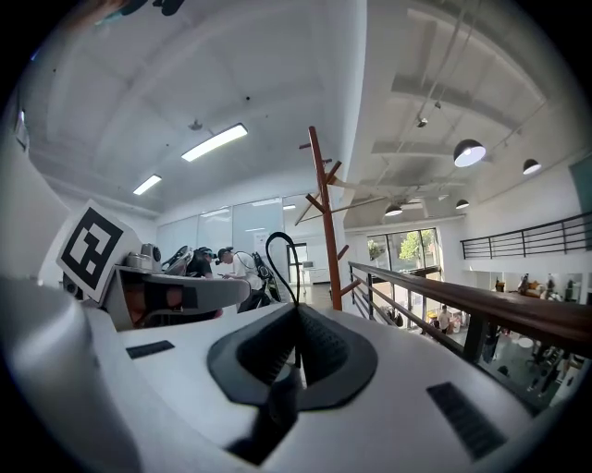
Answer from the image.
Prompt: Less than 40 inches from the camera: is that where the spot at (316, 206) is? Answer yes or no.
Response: yes

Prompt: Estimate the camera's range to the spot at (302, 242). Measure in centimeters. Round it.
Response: roughly 469 centimeters

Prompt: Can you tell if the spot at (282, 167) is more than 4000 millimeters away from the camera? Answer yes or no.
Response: no

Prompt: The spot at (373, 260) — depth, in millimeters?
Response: roughly 4862 millimeters

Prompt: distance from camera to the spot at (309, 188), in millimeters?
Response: roughly 2592 millimeters

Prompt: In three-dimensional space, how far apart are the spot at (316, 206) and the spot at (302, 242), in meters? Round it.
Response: roughly 4.24 meters

